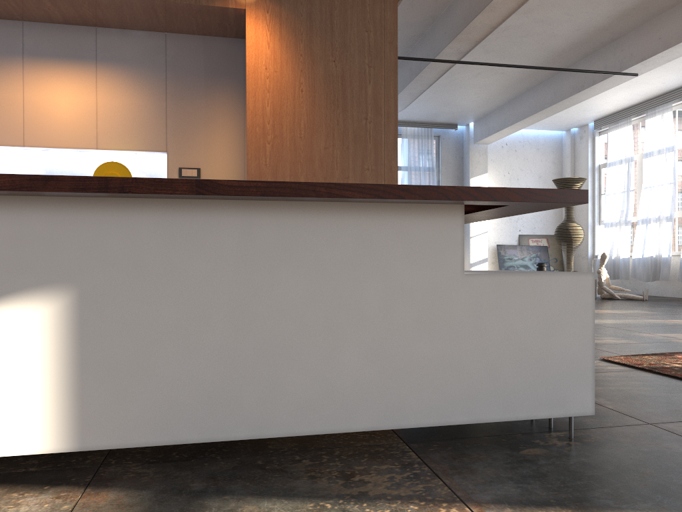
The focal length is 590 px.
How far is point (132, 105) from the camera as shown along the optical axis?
4.38 metres

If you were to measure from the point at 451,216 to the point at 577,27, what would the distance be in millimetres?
7355

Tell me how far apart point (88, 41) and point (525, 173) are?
39.4 feet

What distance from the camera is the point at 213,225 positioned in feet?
6.40

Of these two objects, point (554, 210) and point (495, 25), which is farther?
point (554, 210)

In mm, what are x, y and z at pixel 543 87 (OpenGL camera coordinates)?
(3229, 3305, -10727)

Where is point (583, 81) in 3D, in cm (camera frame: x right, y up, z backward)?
(351, 303, -952)

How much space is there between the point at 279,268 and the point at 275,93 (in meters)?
2.42

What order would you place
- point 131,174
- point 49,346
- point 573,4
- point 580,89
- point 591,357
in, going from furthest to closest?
1. point 580,89
2. point 573,4
3. point 131,174
4. point 591,357
5. point 49,346

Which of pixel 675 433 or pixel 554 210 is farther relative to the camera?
pixel 554 210

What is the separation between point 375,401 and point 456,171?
12698 millimetres

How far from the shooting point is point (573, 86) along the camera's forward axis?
32.1 ft

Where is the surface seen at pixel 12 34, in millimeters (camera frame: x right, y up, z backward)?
(-2520, 1668, -4198)

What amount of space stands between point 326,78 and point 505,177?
11.1 m

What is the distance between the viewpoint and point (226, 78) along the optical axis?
454cm

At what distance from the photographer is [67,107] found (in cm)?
428

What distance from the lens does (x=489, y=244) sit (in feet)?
47.5

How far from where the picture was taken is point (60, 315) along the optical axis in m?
1.85

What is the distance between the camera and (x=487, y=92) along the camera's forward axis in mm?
11345

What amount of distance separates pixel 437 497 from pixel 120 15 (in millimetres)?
3923

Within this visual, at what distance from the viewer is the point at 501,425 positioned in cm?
253

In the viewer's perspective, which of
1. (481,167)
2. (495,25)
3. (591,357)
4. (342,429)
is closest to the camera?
(342,429)

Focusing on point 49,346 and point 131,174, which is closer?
point 49,346
